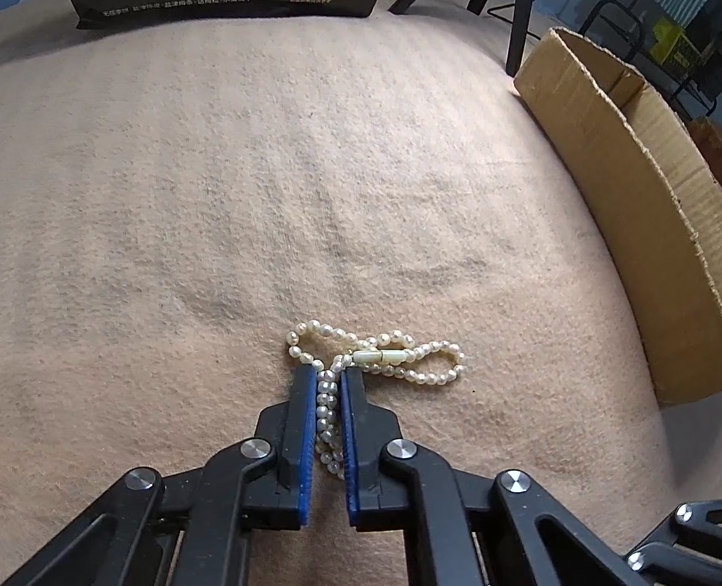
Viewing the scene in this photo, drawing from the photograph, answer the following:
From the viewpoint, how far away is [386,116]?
18.5 cm

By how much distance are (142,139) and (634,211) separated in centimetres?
26.0

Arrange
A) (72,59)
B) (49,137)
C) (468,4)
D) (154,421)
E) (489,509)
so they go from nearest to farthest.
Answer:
(489,509), (154,421), (49,137), (72,59), (468,4)

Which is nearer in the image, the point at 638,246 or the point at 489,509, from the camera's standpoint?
the point at 489,509

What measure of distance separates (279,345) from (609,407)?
163mm

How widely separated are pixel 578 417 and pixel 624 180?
0.431 feet

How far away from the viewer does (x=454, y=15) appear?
28.9cm

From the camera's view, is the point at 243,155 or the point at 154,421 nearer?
the point at 154,421

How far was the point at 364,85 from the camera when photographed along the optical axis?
7.59 inches

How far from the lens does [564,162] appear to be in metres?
0.21

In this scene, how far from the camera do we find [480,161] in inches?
7.47

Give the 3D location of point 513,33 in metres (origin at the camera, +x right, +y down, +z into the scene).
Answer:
(0.138, -0.219, 0.242)

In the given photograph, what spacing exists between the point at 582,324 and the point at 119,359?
204mm

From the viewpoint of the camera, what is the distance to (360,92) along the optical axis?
18.9cm

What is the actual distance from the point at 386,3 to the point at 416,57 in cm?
10.6

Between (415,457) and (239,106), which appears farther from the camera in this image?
(239,106)

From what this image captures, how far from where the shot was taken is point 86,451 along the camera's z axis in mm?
90

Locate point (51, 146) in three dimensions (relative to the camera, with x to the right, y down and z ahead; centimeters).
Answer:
(-15.3, -7.3, 12.6)

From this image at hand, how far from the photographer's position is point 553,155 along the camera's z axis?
0.22 m

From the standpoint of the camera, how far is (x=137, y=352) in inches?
4.29

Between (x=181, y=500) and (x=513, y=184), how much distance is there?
206 millimetres

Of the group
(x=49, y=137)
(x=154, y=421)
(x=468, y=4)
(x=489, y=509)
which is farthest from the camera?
(x=468, y=4)

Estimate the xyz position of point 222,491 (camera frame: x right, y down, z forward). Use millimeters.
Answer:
(-26, 40, 62)
